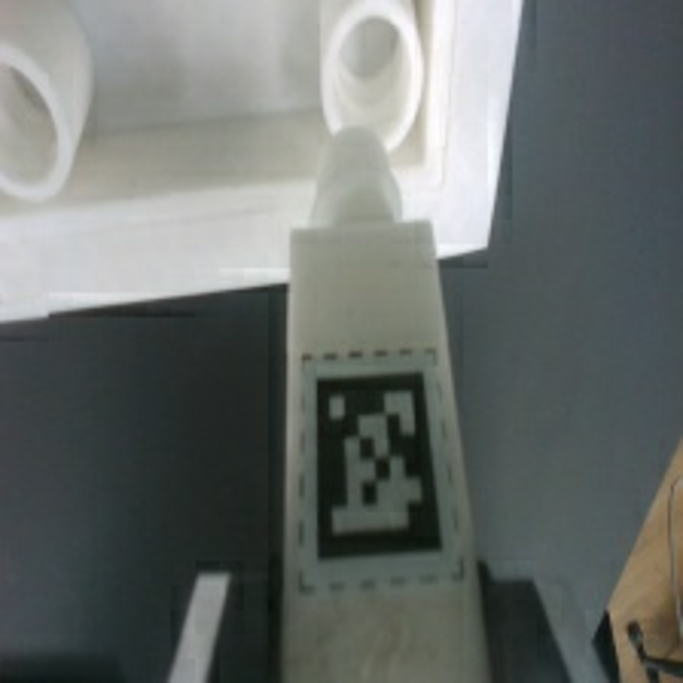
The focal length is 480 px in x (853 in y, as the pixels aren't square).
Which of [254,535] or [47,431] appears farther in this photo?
[254,535]

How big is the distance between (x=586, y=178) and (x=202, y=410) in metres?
0.200

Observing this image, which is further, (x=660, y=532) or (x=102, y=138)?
(x=660, y=532)

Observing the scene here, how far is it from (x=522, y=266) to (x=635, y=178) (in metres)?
0.052

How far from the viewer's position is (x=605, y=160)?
21.3cm

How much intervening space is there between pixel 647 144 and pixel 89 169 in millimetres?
228

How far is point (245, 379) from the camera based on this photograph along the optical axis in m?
0.252

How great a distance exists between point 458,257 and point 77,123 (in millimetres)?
160

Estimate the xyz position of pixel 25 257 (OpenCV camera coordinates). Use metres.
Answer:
(-0.115, -0.016, 0.174)

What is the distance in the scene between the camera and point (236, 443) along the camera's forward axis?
0.273 m

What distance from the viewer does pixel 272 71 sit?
0.179 m

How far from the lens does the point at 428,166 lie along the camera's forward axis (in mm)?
171

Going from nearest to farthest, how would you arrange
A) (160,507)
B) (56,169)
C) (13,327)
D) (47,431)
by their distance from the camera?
1. (56,169)
2. (13,327)
3. (47,431)
4. (160,507)

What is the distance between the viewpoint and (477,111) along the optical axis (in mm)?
164

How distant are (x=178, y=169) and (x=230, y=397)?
97mm

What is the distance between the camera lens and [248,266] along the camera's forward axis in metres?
0.182

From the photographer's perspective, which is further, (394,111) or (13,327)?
(13,327)

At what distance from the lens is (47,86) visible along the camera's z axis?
148mm

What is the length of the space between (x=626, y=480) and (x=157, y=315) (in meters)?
0.297

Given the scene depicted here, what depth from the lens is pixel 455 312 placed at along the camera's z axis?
24.4 centimetres

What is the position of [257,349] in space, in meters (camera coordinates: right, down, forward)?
(-0.045, 0.004, 0.243)

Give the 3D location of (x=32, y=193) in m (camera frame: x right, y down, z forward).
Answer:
(-0.106, -0.027, 0.162)

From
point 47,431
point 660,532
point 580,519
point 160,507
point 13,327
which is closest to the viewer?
point 13,327
